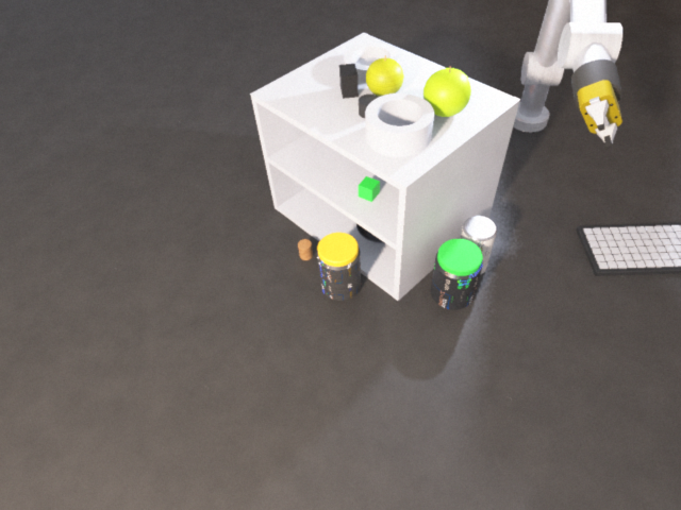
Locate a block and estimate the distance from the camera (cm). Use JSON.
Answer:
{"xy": [348, 81], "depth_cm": 91.6}

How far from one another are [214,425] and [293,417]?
5.45 inches

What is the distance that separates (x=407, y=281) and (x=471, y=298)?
132mm

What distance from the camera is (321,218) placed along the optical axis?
116.2cm

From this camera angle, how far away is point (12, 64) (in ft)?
5.67

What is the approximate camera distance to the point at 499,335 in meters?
0.96

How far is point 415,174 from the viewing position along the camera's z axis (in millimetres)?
795

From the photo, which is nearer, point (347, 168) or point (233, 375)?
point (233, 375)

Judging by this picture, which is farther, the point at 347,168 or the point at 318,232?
the point at 318,232

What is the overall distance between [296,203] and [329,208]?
0.08 m

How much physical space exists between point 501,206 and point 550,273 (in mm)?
211

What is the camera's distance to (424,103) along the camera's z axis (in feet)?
2.75

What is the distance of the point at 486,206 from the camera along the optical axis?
1.10 meters

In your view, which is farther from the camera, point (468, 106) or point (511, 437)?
point (468, 106)

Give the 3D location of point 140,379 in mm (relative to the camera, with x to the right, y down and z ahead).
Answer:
(-375, 235, 934)

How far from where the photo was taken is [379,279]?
3.410 ft

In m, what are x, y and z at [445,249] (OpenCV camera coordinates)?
(0.198, -0.011, 0.937)

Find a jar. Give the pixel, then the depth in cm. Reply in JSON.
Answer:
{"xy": [339, 266], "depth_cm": 93.7}

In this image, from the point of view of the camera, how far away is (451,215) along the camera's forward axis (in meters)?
0.98
